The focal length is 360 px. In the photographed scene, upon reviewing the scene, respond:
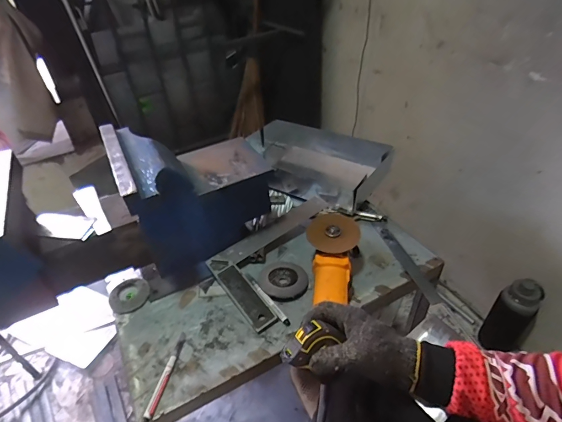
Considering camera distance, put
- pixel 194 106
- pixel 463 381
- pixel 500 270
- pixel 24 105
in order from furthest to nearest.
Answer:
pixel 194 106 → pixel 24 105 → pixel 500 270 → pixel 463 381

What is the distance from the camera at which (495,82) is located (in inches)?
38.05

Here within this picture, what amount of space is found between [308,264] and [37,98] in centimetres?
128.1

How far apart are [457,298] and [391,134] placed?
2.056ft

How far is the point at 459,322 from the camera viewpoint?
1.216m

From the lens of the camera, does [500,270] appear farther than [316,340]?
Yes

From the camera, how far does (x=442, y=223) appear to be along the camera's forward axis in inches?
54.19

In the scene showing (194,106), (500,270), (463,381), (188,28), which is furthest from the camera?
(194,106)

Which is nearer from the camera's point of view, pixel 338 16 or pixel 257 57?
pixel 338 16

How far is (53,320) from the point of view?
1.306m

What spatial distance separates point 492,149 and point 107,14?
140.8 cm

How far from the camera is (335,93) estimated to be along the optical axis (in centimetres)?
145.9

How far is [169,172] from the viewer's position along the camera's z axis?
0.596 m

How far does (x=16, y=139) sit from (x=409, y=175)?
1.501 meters

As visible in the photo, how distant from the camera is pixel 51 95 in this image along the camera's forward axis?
1.427 m

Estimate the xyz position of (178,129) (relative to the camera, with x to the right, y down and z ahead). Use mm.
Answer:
(-498, -394, 1739)

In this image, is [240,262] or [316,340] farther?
[240,262]

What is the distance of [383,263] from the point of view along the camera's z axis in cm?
72.9

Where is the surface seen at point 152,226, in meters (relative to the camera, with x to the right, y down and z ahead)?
(-0.230, 0.028, 0.643)

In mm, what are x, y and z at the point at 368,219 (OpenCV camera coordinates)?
(197, 18, 820)

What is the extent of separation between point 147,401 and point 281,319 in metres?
0.245

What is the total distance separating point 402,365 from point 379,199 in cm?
109.6

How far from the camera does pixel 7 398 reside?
3.571 ft
